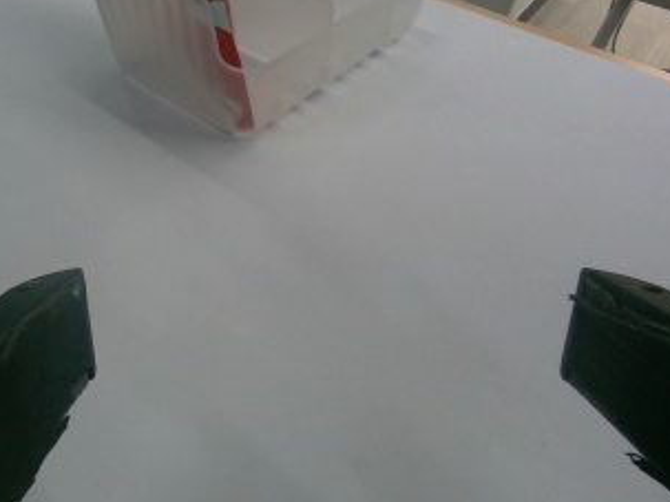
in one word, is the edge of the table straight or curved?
straight

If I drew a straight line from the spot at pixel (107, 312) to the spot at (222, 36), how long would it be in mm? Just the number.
146

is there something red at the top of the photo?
yes, there's a bit of red there.

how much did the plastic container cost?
i can't tell its price from a photo.

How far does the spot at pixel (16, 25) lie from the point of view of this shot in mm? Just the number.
350

